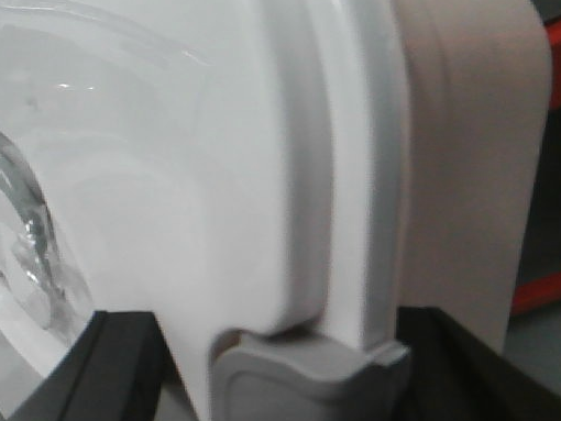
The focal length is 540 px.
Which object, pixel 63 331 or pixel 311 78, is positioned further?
pixel 63 331

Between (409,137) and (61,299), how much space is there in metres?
0.137

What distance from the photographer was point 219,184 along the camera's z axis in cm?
8.7

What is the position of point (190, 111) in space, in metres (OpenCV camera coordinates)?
(-0.014, -0.016, 0.087)

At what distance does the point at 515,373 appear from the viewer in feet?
0.289

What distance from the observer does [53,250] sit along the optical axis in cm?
15.9

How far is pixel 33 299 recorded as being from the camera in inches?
7.43

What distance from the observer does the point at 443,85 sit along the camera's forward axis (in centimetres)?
9.5

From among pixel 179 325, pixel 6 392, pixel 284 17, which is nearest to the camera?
pixel 284 17

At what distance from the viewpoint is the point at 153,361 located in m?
0.101

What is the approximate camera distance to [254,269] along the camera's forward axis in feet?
0.279

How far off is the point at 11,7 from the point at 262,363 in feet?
0.305

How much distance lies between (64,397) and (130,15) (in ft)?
0.203

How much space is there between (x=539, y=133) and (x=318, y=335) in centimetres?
6.9

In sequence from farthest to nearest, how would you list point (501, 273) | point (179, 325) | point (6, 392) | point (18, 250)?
point (6, 392) > point (18, 250) > point (501, 273) > point (179, 325)

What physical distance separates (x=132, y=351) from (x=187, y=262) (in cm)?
1.8

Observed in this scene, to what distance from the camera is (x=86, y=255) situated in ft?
0.451

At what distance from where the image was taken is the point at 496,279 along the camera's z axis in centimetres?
12.8

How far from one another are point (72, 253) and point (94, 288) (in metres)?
0.014

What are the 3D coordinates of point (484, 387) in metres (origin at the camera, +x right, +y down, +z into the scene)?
(0.030, 0.026, 0.084)

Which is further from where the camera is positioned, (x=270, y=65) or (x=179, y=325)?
(x=179, y=325)

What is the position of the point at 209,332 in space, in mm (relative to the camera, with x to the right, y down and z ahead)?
(-13, 22, 97)

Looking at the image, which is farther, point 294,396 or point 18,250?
point 18,250
